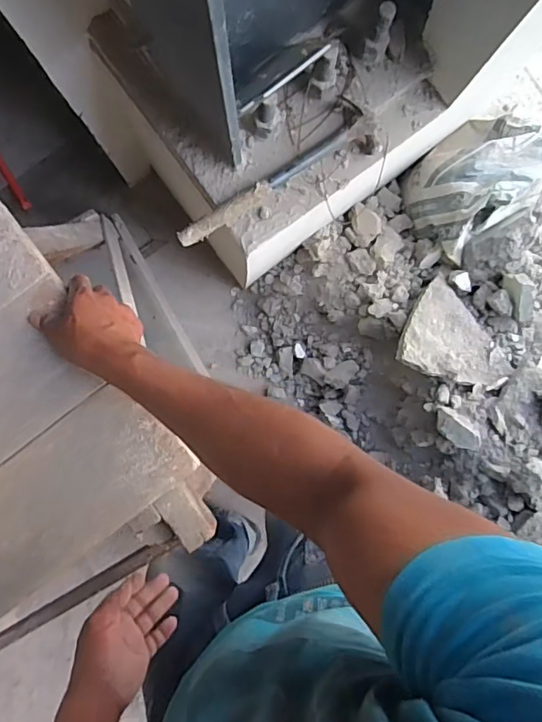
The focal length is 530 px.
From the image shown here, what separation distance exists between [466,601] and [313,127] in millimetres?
686

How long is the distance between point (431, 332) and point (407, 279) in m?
0.153

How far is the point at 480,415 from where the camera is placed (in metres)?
1.116

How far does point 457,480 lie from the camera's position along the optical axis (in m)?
1.148

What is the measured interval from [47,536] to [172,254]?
2.975 feet

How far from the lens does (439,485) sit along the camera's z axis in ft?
3.739

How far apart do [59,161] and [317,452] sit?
4.081 ft

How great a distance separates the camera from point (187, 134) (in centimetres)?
74.9

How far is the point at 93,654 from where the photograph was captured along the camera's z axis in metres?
0.521

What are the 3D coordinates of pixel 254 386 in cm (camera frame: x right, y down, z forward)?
(-4.4, 6.5, 137.7)

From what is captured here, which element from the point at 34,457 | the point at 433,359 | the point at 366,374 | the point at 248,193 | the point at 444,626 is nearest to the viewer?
the point at 444,626

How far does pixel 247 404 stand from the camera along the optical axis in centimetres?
42.5

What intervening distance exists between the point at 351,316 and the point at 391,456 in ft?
1.114

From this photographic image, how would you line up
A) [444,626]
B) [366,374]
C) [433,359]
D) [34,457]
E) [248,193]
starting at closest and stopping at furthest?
[444,626]
[34,457]
[248,193]
[433,359]
[366,374]

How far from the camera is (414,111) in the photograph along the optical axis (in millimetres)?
787

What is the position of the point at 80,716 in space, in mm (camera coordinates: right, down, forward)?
(-174, 323, 490)

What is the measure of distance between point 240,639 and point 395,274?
35.35 inches

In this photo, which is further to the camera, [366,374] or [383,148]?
[366,374]

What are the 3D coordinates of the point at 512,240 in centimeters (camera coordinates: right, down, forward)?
(50.2, -25.5, 111.7)

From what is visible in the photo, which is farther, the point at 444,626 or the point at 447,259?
the point at 447,259

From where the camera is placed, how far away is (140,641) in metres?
0.592

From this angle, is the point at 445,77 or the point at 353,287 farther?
the point at 353,287

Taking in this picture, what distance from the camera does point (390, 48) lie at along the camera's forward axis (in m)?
0.740
